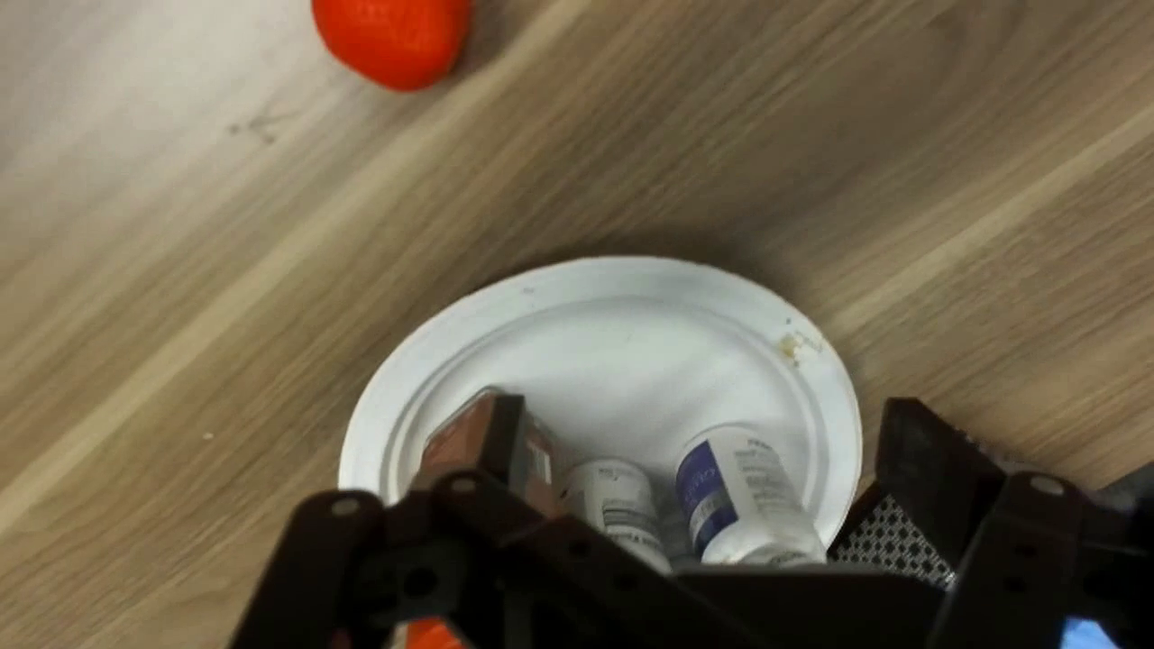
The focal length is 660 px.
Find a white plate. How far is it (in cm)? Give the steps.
Pixel: (651, 350)
Edge pixels: (380, 367), (857, 412)
Size in pixels = √((857 − 380)² + (412 − 367)²) = 479 px
Actual size ≈ 18.9 cm
Distance from the camera = focal length × actual size / size in pixels = 660 × 18.9 / 479 = 26.0 cm
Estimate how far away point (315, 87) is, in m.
0.219
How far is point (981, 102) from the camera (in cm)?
23.5
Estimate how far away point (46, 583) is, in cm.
30.7
